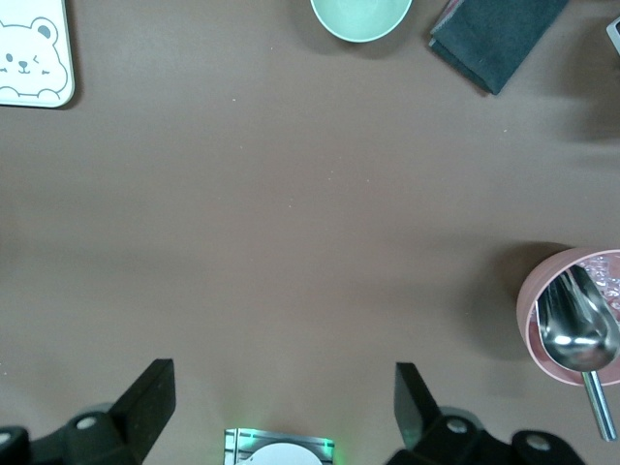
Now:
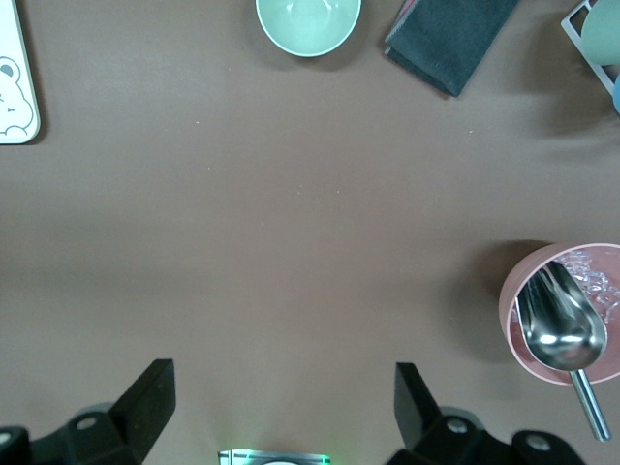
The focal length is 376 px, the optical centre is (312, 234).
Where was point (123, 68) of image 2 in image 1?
[163, 38]
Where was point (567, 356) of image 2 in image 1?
[580, 358]
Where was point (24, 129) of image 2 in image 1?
[57, 93]
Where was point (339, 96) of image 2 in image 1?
[379, 85]
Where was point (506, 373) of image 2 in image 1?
[514, 371]
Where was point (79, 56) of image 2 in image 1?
[120, 23]
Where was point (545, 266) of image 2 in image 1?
[568, 270]
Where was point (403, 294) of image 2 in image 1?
[422, 287]
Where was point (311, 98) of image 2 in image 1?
[350, 84]
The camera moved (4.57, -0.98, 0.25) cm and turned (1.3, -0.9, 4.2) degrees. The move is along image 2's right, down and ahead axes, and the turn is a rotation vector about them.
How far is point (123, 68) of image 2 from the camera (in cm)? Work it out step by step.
Same point in image 1: (163, 38)
Lens distortion: small
Without the rotation = (163, 38) rotated by (-1.3, 0.9, -4.2) degrees = (158, 61)
Disparity in x = 158 - 123 = 35 px
Pixels from centre = 158 - 312 = -154 px
Depth = (focal length * move right - pixels from centre * move ahead) / disparity = (376 * 4.57 - (-154) * 0.25) / 35 = (1718.32 - (-38.5)) / 35 = 1756.82 / 35 = 50.2 cm
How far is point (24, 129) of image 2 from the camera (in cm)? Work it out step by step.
Same point in image 1: (57, 93)
Lens distortion: small
Without the rotation = (57, 93) rotated by (-1.3, 0.9, -4.2) degrees = (58, 122)
Disparity in x = 58 - 24 = 34 px
Pixels from centre = 58 - 312 = -254 px
Depth = (focal length * move right - pixels from centre * move ahead) / disparity = (376 * 4.57 - (-254) * 0.25) / 34 = (1718.32 - (-63.5)) / 34 = 1781.82 / 34 = 52.4 cm
